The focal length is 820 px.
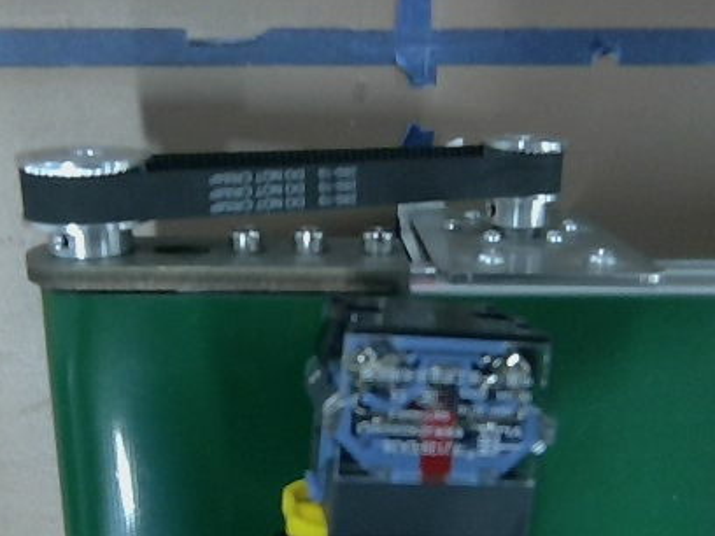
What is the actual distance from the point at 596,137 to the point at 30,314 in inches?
7.01

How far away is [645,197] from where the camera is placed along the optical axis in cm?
24.7

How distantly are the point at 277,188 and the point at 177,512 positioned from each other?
0.080 m

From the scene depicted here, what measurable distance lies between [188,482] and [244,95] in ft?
0.351

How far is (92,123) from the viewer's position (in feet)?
0.761

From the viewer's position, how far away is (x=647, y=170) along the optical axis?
244 millimetres

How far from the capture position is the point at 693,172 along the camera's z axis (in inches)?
9.65

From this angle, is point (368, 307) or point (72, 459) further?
point (72, 459)

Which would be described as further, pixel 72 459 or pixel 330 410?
pixel 72 459

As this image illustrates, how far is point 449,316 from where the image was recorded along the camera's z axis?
147mm

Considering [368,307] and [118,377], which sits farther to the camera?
[118,377]

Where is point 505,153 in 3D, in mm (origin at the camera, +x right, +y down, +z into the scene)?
(35, -27, 195)

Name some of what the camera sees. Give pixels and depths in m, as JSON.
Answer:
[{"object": "green button", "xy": [437, 435], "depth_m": 0.140}]

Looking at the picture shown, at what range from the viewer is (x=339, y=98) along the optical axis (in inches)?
9.15

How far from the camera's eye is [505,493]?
0.141 meters

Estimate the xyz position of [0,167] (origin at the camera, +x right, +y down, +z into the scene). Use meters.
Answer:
(-0.103, -0.029, 0.235)

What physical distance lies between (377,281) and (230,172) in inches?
1.56

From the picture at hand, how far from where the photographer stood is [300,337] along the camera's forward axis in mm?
185
